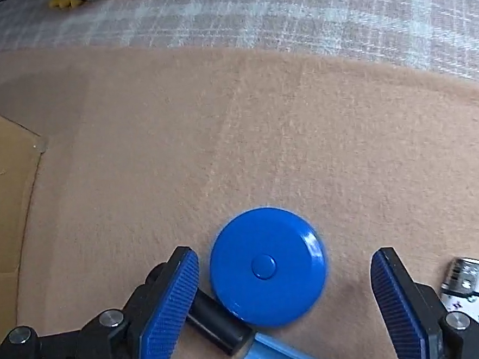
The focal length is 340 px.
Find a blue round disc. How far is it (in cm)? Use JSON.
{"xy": [268, 263], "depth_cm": 13.0}
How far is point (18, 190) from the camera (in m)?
0.173
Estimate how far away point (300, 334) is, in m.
0.132
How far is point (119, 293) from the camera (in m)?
0.154
